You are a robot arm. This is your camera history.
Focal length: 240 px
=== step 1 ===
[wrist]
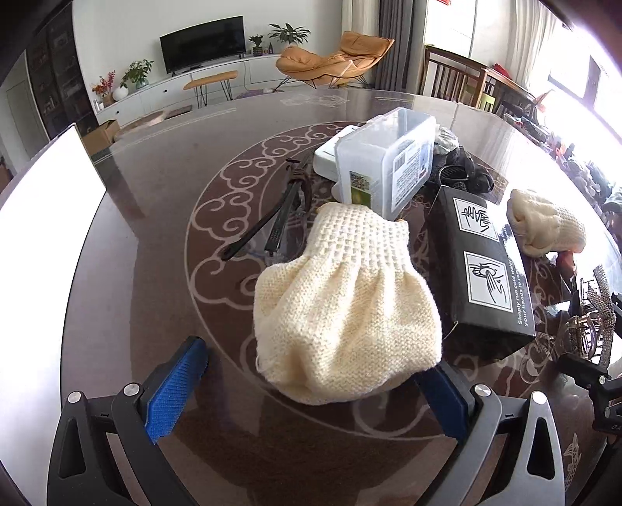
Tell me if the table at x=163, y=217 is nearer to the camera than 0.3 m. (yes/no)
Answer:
Yes.
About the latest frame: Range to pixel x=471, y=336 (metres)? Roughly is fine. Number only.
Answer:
0.09
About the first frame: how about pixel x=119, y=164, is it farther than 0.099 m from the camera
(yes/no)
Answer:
Yes.
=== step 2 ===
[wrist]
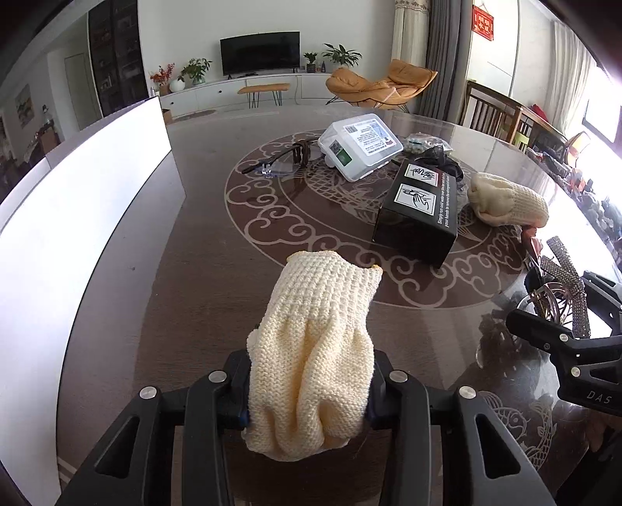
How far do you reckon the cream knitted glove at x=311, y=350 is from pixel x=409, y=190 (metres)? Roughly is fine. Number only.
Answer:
0.14
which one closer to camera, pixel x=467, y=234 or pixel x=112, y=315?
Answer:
pixel x=112, y=315
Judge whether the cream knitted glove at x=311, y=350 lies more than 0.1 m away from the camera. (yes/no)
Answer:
No.
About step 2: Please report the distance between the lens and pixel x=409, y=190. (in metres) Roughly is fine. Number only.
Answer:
0.16
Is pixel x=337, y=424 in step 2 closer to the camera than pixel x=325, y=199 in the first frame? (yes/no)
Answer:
Yes.
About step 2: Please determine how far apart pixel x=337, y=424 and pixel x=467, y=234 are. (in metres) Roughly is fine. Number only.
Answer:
0.20
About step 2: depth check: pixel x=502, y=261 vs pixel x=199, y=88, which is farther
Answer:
pixel x=199, y=88
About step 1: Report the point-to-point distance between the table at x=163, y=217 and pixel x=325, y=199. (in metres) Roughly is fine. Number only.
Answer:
0.13
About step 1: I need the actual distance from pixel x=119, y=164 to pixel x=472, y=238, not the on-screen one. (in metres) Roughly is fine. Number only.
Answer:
0.40
